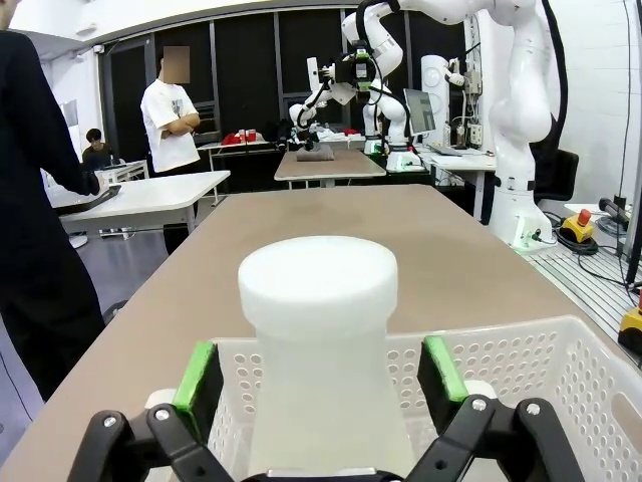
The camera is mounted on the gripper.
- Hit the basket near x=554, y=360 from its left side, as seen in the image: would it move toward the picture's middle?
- no
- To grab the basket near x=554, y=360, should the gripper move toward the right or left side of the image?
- right
